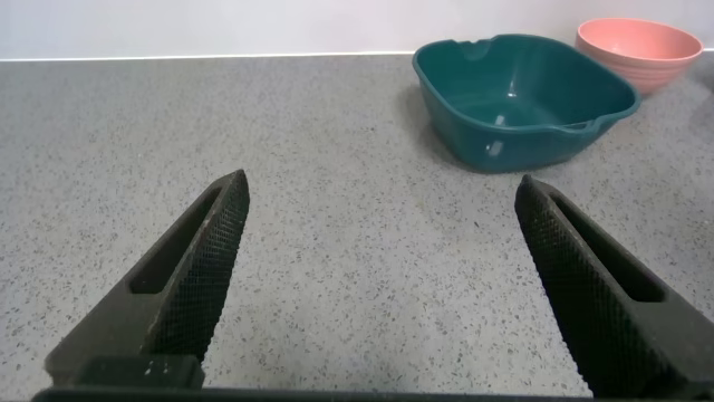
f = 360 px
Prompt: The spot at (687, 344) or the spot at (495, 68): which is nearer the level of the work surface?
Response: It's the spot at (495, 68).

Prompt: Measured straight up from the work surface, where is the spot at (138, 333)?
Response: It's 7.9 in up.

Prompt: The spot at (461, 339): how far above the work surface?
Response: Its height is 0.0 in.

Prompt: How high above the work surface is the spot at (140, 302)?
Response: It's 7.8 in up.

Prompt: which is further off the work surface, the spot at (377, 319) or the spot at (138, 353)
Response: The spot at (138, 353) is higher.

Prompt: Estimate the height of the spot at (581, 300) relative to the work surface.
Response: It's 7.3 in up.

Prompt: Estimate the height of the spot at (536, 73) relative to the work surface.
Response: Its height is 1.6 in.

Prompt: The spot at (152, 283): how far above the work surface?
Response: Its height is 7.6 in.

